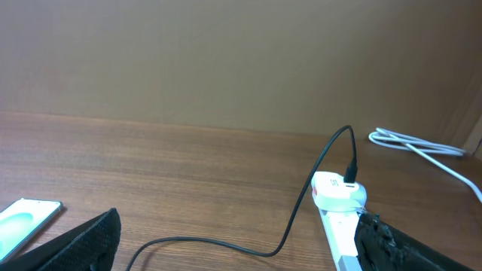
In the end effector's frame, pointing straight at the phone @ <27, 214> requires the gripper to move down.
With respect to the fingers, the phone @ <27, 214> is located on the left.
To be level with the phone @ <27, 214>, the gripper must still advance 177 millimetres.
